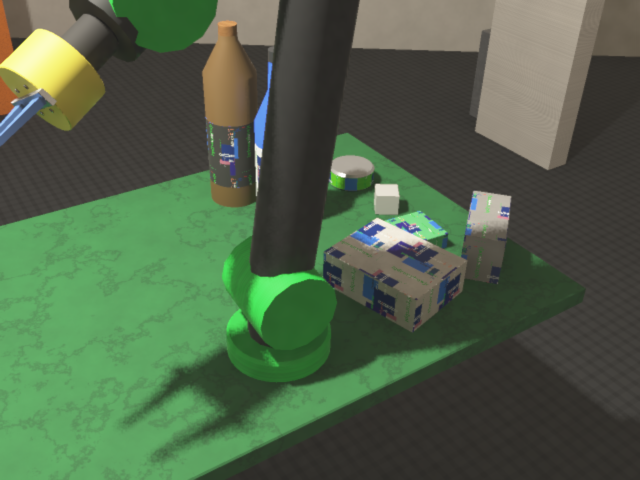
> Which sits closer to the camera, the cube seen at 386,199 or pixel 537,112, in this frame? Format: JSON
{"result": "cube seen at 386,199"}
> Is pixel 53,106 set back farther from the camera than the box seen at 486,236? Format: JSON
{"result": false}
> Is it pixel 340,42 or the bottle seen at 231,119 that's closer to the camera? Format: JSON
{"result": "pixel 340,42"}
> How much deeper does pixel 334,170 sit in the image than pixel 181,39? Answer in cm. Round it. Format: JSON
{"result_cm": 60}
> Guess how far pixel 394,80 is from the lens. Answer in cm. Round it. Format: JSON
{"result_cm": 375}
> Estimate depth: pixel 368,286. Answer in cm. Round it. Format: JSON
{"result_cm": 101}
